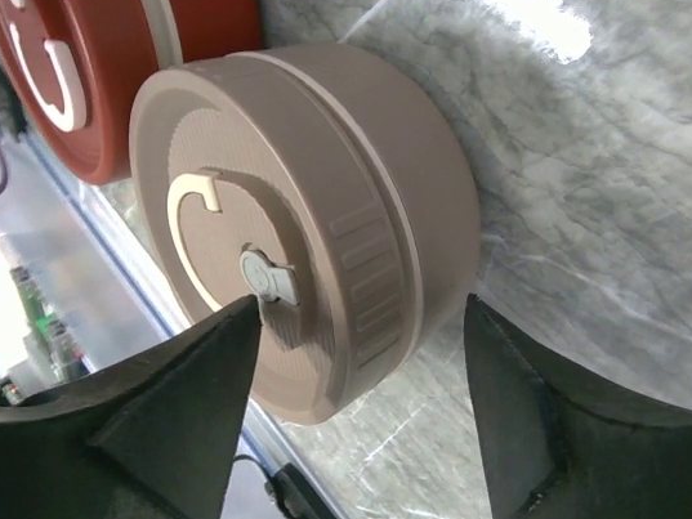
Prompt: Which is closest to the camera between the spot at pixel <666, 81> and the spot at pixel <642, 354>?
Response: the spot at pixel <666, 81>

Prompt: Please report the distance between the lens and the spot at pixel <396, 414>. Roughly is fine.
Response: 0.25 meters

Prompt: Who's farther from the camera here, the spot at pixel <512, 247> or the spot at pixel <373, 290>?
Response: the spot at pixel <512, 247>

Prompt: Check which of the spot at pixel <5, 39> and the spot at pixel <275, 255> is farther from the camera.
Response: the spot at pixel <5, 39>

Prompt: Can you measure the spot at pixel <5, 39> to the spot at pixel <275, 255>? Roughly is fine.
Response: 0.17 meters

